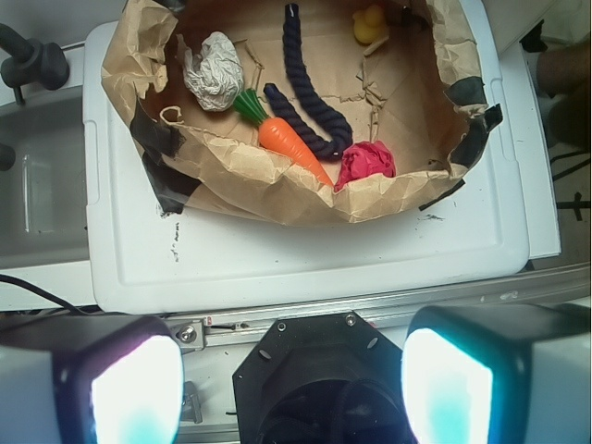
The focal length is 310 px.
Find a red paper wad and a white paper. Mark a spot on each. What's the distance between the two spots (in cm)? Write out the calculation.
Red paper wad: pixel (365, 164), depth: about 26.9 cm
White paper: pixel (214, 72), depth: about 25.1 cm
Offset in the image plane: about 15.0 cm
Depth offset = 26.9 - 25.1 = 1.8 cm
Distance = sqrt(offset in the image plane^2 + depth offset^2) = sqrt(15.0^2 + 1.8^2) = 15.1 cm
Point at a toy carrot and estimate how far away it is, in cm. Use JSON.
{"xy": [284, 136], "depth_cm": 26.3}
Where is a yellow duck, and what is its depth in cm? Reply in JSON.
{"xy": [370, 22], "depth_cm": 27.4}
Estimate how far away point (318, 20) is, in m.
0.287
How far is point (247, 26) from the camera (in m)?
0.288
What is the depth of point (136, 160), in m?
0.292
